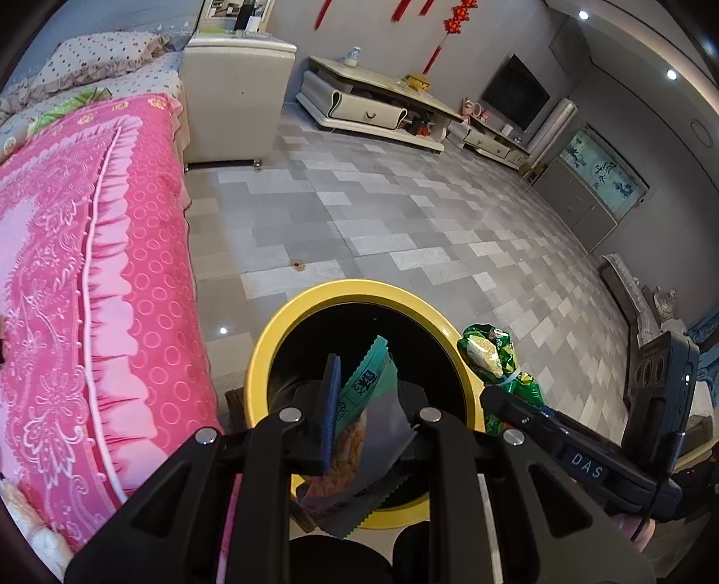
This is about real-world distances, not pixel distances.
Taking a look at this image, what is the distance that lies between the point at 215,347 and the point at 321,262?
47.0 centimetres

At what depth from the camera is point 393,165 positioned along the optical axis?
172.3 centimetres

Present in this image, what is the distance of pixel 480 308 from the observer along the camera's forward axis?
116.9 cm

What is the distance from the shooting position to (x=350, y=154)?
1.583 meters

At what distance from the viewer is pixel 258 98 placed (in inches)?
33.90

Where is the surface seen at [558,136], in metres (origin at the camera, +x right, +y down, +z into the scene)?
(3.460, -2.708, 3.321)

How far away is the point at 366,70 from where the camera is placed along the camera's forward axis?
1814mm

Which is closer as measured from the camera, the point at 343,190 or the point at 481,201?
the point at 343,190

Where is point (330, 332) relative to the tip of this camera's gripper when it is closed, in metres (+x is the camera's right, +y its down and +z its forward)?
(-0.037, 0.015, 0.209)

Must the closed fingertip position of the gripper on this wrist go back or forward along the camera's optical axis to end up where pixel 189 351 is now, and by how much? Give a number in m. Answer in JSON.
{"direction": "forward", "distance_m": 0.060}

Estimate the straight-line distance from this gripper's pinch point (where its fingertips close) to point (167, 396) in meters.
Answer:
0.138

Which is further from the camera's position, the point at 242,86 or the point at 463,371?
the point at 242,86

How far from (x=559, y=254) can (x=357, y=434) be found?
3036mm

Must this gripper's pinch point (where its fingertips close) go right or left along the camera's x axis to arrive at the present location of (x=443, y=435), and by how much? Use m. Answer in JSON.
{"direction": "right", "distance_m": 0.024}

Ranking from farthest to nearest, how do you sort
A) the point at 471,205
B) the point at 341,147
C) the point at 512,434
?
the point at 471,205, the point at 341,147, the point at 512,434

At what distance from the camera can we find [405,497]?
0.744 feet

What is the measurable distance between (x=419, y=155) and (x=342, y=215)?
1.341m

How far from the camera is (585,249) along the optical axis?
3.289 meters

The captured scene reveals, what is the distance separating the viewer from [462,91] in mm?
2491

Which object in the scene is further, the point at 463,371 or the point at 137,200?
the point at 463,371

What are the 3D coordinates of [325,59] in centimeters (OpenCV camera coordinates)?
(-28.5, -184.9, 161.3)

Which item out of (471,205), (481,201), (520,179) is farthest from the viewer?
(520,179)

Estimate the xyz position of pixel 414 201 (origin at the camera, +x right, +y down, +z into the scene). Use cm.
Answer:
(30.8, -51.4, 150.8)

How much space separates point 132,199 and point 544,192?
5.055 metres

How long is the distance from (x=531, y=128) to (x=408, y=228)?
4164 mm

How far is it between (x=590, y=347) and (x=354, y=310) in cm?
215.6

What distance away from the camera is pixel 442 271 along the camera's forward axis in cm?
121.0
